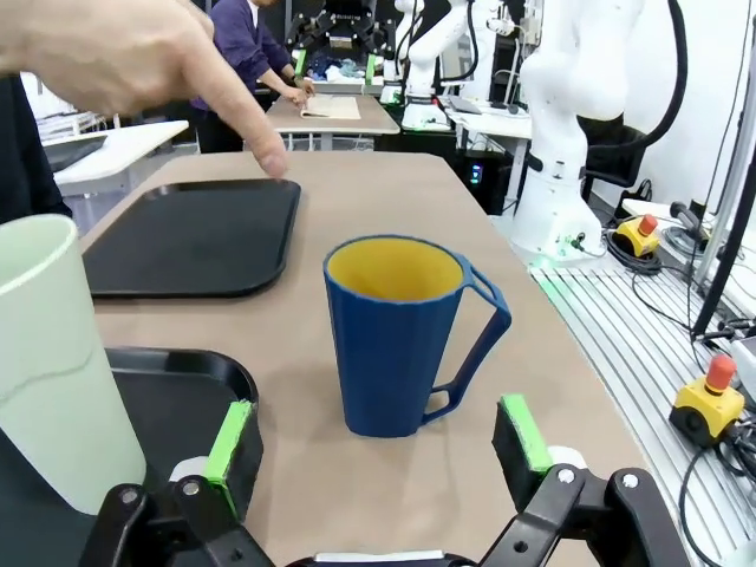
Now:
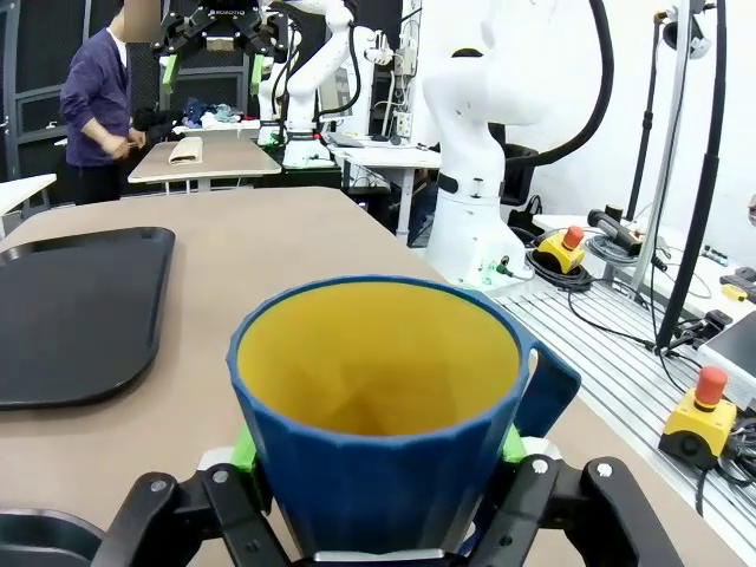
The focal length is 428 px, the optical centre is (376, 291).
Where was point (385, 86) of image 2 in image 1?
[509, 53]
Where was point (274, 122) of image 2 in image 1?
[397, 82]
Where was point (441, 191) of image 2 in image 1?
[529, 169]
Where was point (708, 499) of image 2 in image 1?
[699, 474]
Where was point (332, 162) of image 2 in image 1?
[448, 126]
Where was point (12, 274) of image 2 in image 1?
[166, 206]
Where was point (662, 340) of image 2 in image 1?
[698, 328]
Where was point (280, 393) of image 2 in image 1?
[353, 282]
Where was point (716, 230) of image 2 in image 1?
out of view
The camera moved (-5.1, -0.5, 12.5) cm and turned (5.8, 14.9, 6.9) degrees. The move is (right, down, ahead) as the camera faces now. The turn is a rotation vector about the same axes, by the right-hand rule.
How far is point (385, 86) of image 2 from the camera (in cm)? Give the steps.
Same point in image 1: (509, 53)
Lens distortion: too large to triangulate
Depth by eye ~ 472.6 cm
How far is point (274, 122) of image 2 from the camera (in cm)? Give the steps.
Same point in image 1: (397, 82)
Lens distortion: too large to triangulate
Depth by eye ~ 232.5 cm
